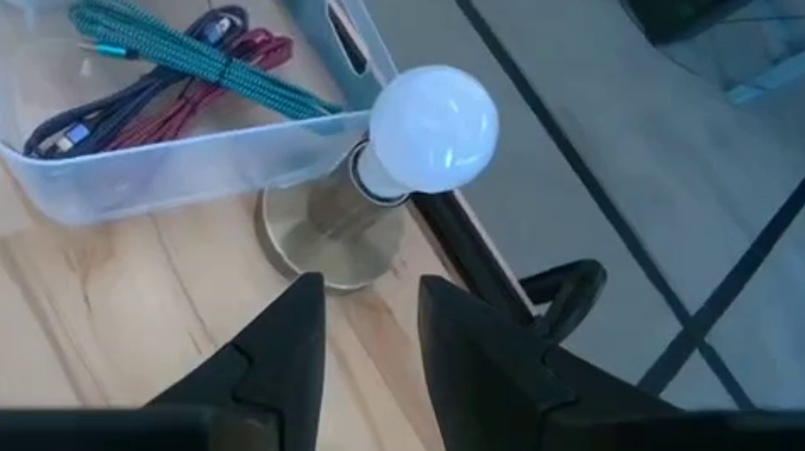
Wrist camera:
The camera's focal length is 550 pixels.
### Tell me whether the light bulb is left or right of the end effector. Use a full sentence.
Relative to the gripper, the light bulb is on the right.

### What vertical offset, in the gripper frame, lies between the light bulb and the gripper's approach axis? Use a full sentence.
In the wrist camera image, the vertical offset of the light bulb from the gripper's pointing line is 0.3 cm up.

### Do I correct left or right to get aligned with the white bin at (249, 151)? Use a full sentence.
Relative to the end effector, the white bin at (249, 151) falls on the left.

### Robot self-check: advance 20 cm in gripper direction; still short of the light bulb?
Nope

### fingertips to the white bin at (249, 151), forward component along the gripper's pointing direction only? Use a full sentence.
Measured along the approach axis, the fingertips are short of the white bin at (249, 151) by 17.0 cm.

